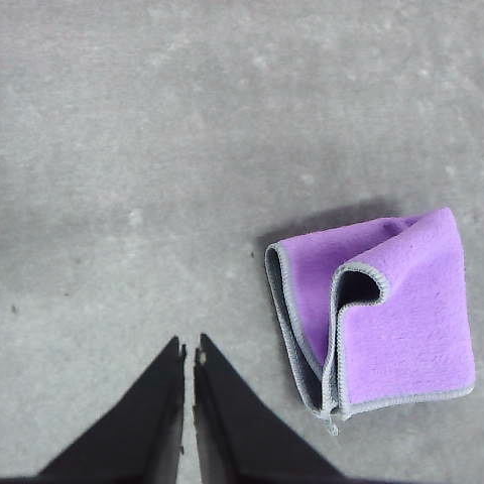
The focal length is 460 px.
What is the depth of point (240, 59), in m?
0.325
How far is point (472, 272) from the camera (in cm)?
35.4
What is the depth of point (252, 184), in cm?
31.2
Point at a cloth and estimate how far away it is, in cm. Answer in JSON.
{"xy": [369, 292], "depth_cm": 26.8}
